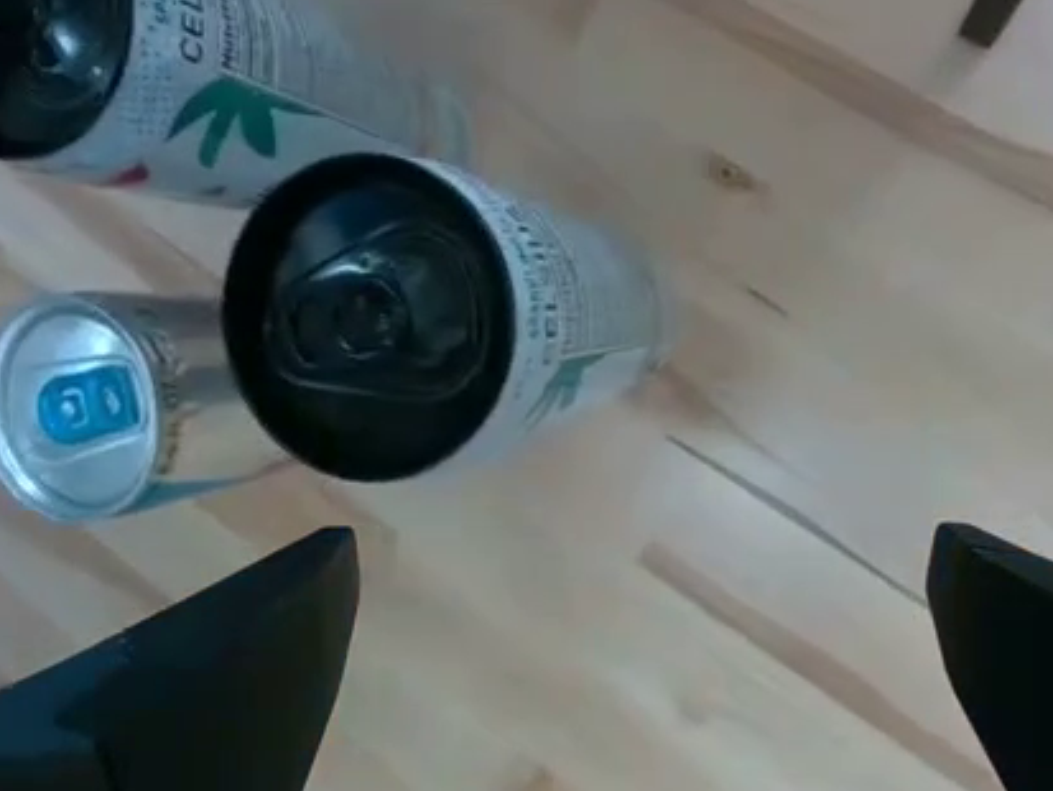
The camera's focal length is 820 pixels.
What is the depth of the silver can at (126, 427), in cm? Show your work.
True span ~ 4.9 cm
Edges: (91, 294), (147, 506)
Apparent span = sqrt((147 - 91)**2 + (506 - 294)**2) = 219 px
Distance from the camera = focal length * true span / apparent span = 820 * 4.9 / 219 = 18.3 cm
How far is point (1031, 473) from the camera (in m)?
0.25
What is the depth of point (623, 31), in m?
0.27
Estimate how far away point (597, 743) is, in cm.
30.5
